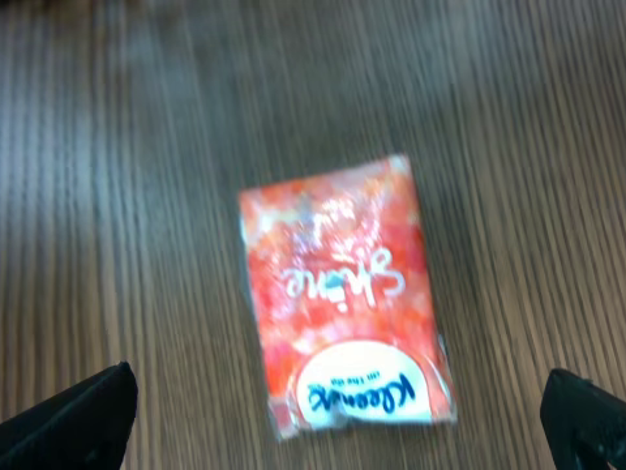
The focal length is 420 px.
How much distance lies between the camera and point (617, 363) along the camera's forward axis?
0.13 metres

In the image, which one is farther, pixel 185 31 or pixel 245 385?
pixel 185 31

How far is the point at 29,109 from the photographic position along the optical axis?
0.19 meters

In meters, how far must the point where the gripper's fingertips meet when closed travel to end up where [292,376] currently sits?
0.03

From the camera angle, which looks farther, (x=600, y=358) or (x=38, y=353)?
(x=38, y=353)

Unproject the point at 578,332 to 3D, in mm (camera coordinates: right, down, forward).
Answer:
(86, 31, 131)

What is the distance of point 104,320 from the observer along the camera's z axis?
0.564 feet

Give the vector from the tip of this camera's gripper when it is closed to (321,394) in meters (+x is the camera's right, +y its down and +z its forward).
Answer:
(-0.003, 0.009, 0.021)

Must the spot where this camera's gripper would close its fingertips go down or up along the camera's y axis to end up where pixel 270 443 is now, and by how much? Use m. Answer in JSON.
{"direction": "down", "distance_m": 0.039}

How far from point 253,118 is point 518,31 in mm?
101

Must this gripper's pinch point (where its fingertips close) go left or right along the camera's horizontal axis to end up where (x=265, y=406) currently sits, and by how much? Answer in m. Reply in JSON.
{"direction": "left", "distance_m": 0.023}

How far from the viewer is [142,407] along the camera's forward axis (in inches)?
6.46

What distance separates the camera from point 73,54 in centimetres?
18.9

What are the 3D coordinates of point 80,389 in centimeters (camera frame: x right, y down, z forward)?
(-4.3, 2.9, 8.1)

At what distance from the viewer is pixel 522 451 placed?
13.1 cm

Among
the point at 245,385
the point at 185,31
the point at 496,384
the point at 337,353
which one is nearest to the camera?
the point at 337,353

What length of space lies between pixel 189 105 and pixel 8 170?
3.49 inches

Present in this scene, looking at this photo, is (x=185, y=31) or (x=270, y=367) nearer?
(x=270, y=367)

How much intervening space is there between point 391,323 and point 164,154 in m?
0.12

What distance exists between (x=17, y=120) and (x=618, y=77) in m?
0.24

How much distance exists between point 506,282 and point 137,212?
0.464ft

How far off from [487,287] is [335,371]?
0.199 feet

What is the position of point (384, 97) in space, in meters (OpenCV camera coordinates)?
(0.026, -0.050, 0.153)

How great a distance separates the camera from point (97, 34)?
0.19m

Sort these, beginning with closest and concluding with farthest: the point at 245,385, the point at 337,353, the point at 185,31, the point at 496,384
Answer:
1. the point at 337,353
2. the point at 496,384
3. the point at 245,385
4. the point at 185,31

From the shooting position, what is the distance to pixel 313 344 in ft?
0.39

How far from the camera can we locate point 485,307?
138mm
